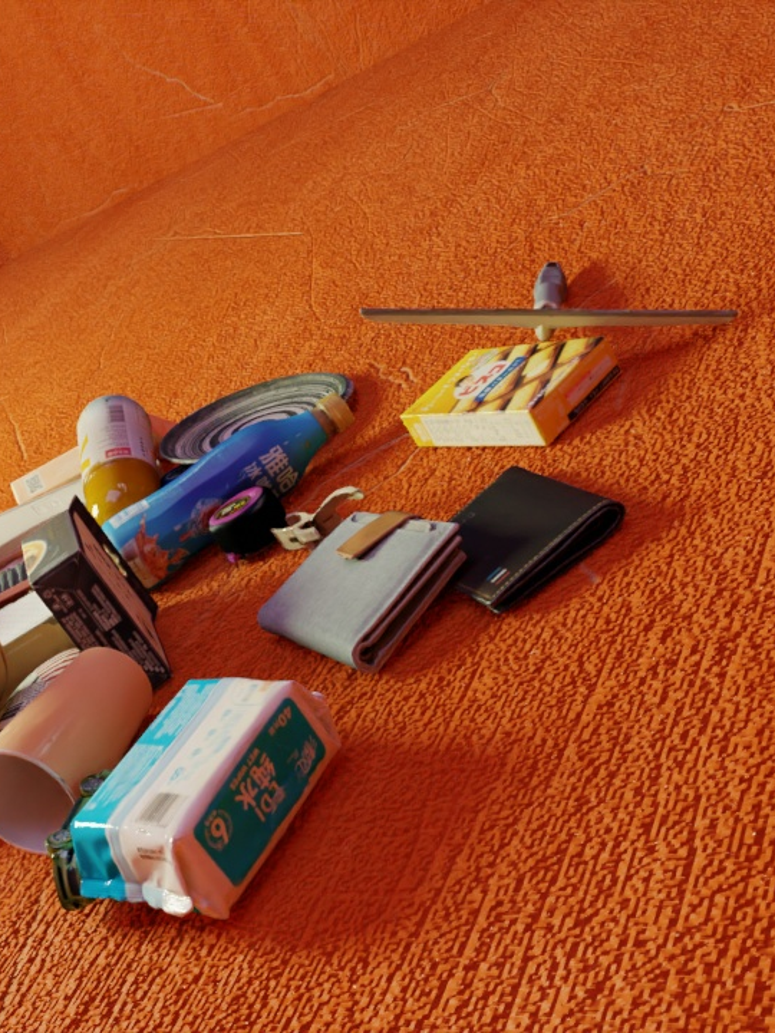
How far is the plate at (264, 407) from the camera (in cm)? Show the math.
Edge pixels: (158, 451), (345, 375)
Physical span ≈ 17.7 cm
Span in the image = √((345 − 158)² + (451 − 375)²) = 202 px
Focal length ≈ 1320 px
Distance from the camera = focal length × physical span / span in the image = 1320 × 17.7 / 202 = 115.7 cm
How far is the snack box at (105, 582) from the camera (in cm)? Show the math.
Edge pixels: (39, 525), (160, 686)
Physical span ≈ 14.1 cm
Span in the image = √((160 − 39)² + (686 − 525)²) = 201 px
Distance from the camera = focal length × physical span / span in the image = 1320 × 14.1 / 201 = 92.6 cm
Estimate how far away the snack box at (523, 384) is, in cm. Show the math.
Edge pixels: (407, 408), (604, 387)
Physical span ≈ 14.0 cm
Span in the image = √((604 − 407)² + (408 − 387)²) = 198 px
Distance from the camera = focal length × physical span / span in the image = 1320 × 14.0 / 198 = 93.3 cm
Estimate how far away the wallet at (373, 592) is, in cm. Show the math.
Edge pixels: (258, 623), (458, 526)
Physical span ≈ 13.5 cm
Span in the image = √((458 − 258)² + (623 − 526)²) = 222 px
Distance from the camera = focal length × physical span / span in the image = 1320 × 13.5 / 222 = 80.3 cm
